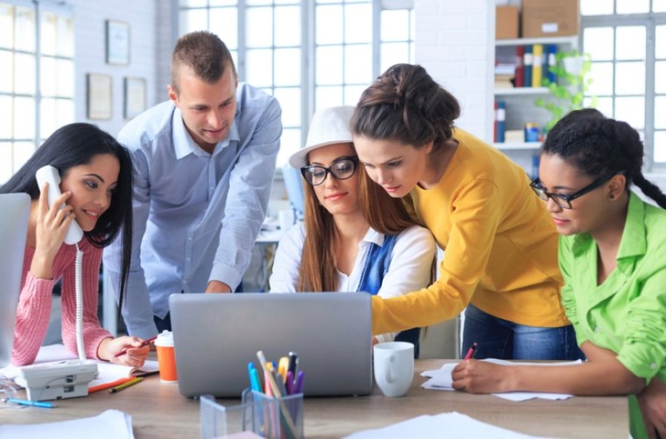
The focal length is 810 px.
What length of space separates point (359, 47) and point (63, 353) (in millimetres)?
6229

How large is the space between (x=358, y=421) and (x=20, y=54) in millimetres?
5607

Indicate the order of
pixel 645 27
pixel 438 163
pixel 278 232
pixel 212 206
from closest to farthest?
pixel 438 163 < pixel 212 206 < pixel 278 232 < pixel 645 27

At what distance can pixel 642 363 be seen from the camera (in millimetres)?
1480

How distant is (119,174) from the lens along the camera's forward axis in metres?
2.04

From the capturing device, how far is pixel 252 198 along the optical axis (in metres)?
2.41

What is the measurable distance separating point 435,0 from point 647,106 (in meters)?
3.45

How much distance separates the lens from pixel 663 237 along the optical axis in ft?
5.08

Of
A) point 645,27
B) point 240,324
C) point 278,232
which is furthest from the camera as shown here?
point 645,27

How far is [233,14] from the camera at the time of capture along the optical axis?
26.4 feet

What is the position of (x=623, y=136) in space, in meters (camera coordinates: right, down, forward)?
(0.58, -0.16, 1.62)

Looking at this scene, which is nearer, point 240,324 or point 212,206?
point 240,324

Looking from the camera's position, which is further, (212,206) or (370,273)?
(212,206)

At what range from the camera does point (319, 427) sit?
1.34 meters

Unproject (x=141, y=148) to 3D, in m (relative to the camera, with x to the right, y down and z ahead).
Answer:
(-0.57, -0.21, 2.43)

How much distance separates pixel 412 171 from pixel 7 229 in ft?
2.69

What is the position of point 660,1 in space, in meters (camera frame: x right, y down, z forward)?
(2.79, -1.86, 6.93)

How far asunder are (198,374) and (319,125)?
0.74m

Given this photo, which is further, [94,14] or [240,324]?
[94,14]

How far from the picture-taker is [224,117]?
224 centimetres

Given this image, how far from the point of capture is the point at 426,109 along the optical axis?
1.76 meters

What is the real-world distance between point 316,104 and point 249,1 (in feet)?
3.97

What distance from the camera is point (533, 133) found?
21.4 feet
